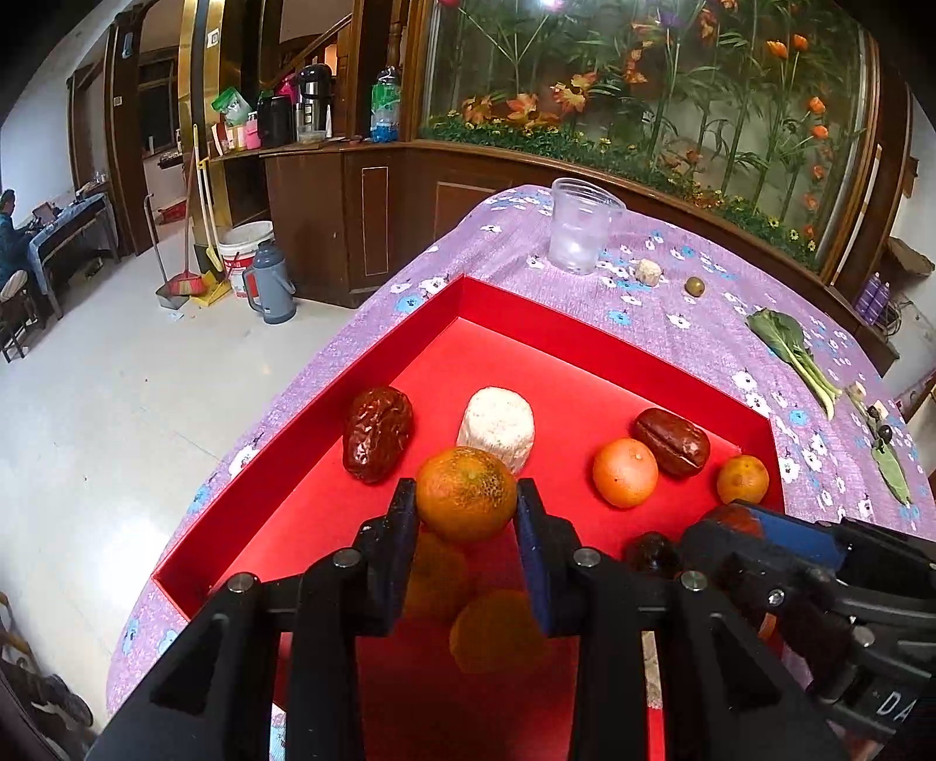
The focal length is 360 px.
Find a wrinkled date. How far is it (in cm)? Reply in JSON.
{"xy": [378, 429], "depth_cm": 14.5}
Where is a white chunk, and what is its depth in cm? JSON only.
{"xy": [498, 415], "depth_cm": 15.1}
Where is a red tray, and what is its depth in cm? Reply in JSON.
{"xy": [293, 506], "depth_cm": 13.6}
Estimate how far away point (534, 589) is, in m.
0.078
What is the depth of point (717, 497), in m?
0.170
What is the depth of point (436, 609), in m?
0.101
